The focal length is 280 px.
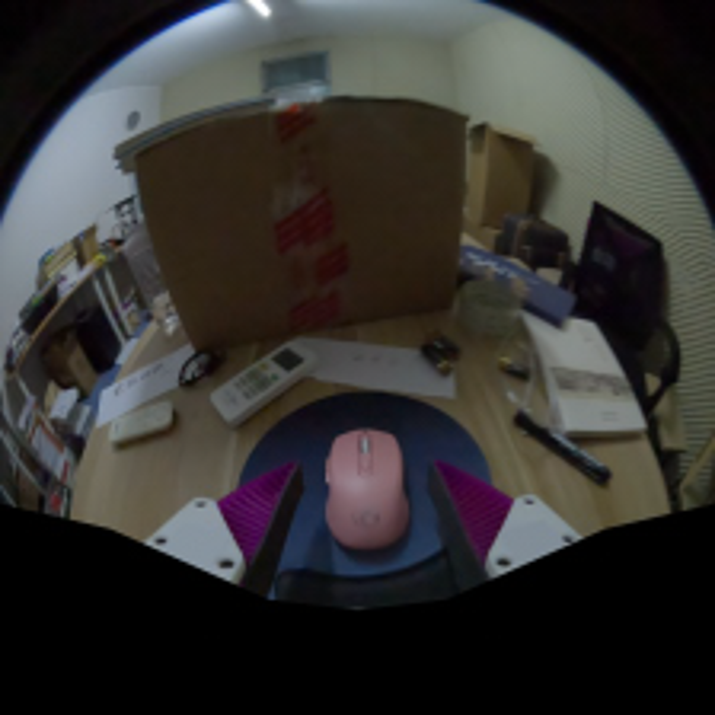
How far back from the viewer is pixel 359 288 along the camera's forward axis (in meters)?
0.366

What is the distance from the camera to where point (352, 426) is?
26.9cm

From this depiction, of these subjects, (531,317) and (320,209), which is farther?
(531,317)

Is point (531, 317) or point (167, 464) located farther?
point (531, 317)

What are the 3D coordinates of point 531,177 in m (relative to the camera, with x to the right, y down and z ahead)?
(1.213, -1.257, 1.341)

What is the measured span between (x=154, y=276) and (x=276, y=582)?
46.8cm

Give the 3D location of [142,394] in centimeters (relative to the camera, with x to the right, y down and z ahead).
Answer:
(-31.7, 5.5, 31.5)

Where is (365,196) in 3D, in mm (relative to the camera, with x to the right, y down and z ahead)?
(9, -185, 285)

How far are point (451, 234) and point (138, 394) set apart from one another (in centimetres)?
50.7

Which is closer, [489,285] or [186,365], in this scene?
[186,365]

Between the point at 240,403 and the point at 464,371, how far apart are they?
262mm

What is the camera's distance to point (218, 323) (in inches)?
13.77

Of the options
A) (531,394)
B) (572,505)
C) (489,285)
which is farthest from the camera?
(489,285)

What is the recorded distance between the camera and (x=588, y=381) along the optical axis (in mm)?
270

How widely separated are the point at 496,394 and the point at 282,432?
24.0cm

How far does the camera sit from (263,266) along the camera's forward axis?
0.312m

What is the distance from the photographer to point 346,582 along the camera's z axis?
15.1 centimetres

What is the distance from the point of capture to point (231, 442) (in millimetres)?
262

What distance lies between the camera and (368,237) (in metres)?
0.321

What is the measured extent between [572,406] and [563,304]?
0.252 m

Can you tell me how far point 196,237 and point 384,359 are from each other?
278mm

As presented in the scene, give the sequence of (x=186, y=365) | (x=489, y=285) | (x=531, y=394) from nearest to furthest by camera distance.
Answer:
1. (x=531, y=394)
2. (x=186, y=365)
3. (x=489, y=285)

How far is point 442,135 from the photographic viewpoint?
0.807ft
